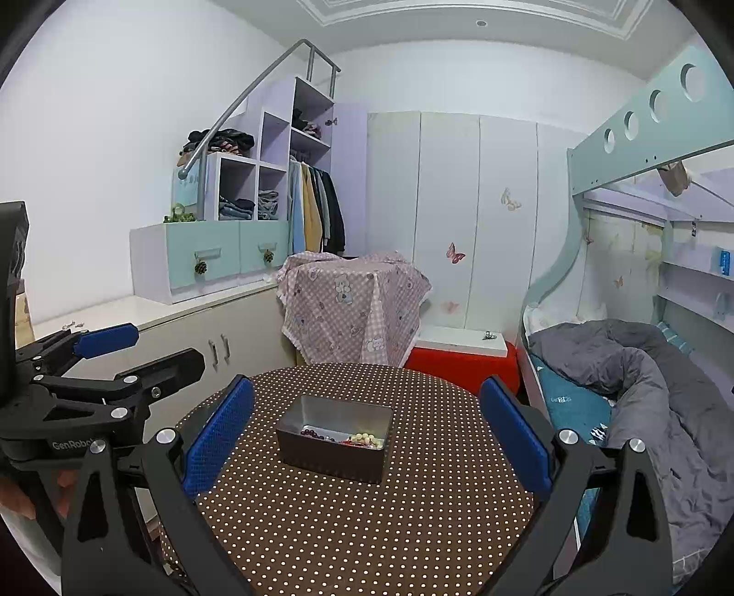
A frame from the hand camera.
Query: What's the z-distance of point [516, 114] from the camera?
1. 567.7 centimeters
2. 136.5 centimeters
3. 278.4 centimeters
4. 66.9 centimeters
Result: 2
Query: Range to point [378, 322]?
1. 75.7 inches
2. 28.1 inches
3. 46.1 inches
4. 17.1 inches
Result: 3
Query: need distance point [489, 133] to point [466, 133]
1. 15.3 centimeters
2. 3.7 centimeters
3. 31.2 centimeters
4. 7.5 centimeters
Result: 1
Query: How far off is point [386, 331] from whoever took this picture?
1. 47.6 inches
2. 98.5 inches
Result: 1
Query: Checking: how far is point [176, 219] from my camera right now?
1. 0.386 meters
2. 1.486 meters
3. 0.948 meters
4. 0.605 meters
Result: 3
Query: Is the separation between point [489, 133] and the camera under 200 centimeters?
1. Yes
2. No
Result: 1
